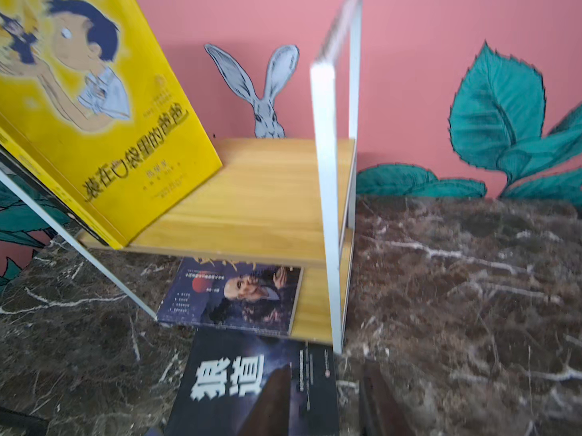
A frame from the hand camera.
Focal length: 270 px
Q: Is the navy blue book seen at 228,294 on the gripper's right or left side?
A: left
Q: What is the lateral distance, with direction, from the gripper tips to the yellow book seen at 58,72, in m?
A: left 0.208 m
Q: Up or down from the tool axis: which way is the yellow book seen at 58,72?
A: up
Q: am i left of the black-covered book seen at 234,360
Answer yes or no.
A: no
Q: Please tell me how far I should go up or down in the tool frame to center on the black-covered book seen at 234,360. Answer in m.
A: down 0.245 m
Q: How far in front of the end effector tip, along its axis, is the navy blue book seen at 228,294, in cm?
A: approximately 26.8 cm
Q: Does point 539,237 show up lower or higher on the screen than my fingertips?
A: higher
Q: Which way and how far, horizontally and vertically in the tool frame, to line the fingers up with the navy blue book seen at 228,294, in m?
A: left 0.140 m, down 0.186 m
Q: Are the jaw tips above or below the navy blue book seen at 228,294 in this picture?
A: below
